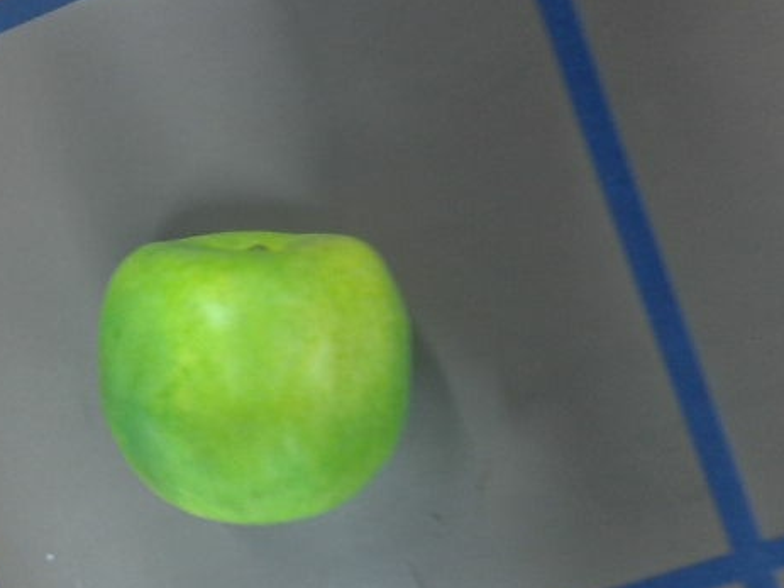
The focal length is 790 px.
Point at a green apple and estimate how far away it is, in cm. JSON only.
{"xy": [253, 348], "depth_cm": 17.4}
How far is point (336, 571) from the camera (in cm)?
25.5
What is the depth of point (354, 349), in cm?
18.1
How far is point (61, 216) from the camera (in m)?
0.245
